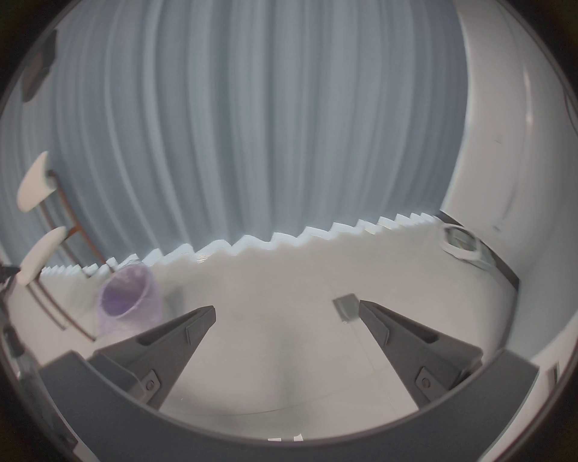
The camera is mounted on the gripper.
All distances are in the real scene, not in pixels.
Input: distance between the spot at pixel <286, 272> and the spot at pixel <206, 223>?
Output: around 0.504 metres
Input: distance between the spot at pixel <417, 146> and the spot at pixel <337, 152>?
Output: around 0.632 metres
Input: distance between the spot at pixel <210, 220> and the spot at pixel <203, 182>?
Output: around 0.220 metres
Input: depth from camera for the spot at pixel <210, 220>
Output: around 0.802 metres
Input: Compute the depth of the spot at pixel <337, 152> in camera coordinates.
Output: around 0.717 metres
